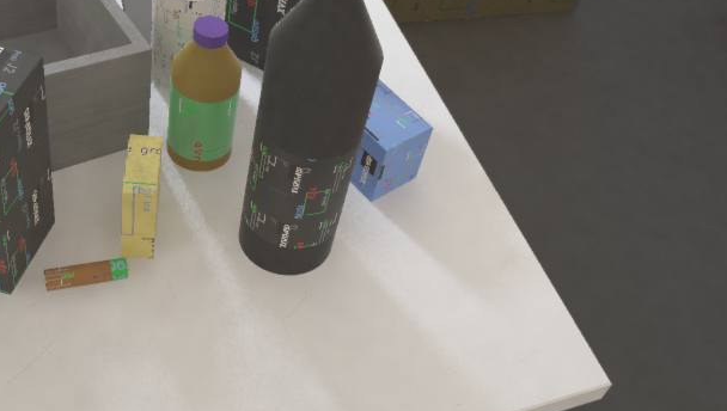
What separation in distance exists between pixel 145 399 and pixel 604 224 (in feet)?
4.905

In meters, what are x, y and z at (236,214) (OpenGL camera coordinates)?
(-0.120, -0.008, -0.858)

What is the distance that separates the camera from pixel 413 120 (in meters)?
0.882

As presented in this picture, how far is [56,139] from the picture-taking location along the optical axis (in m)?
0.821

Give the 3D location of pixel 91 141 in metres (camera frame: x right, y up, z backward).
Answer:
(-0.253, 0.060, -0.849)

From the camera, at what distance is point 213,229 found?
841 mm

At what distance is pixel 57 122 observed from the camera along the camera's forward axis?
31.78 inches

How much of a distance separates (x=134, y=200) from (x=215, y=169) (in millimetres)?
154

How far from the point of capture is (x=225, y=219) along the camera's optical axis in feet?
2.795

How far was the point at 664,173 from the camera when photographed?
218.1cm

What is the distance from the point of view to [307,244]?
2.605 ft

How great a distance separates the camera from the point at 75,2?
89.7 centimetres

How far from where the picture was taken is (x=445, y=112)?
1014mm

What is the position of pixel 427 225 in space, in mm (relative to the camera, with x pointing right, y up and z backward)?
(64, -20, -897)
